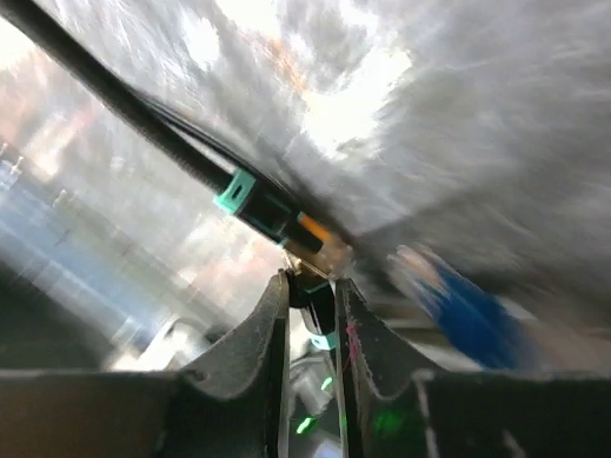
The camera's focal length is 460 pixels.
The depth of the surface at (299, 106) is one hundred six millimetres.
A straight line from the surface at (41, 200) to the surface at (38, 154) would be eighty-six millimetres long.
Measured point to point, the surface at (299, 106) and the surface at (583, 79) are fifty-nine millimetres apart.
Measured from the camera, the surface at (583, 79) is sixty-six millimetres away.
